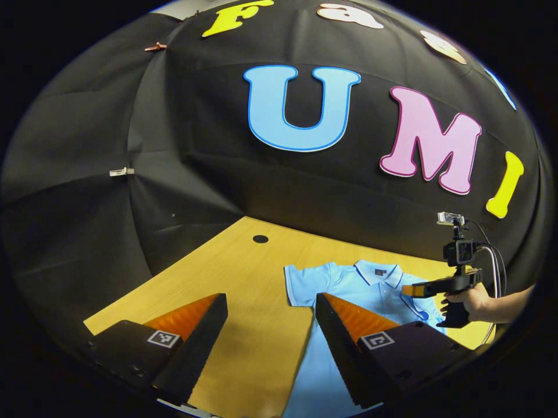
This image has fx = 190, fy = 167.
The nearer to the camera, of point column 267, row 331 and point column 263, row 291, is point column 267, row 331.
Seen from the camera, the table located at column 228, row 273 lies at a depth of 43.8 centimetres.
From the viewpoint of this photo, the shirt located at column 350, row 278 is 45.5 centimetres away.
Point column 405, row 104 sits 34.5 centimetres from the camera.
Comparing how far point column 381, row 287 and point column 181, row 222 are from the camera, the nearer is point column 381, row 287.
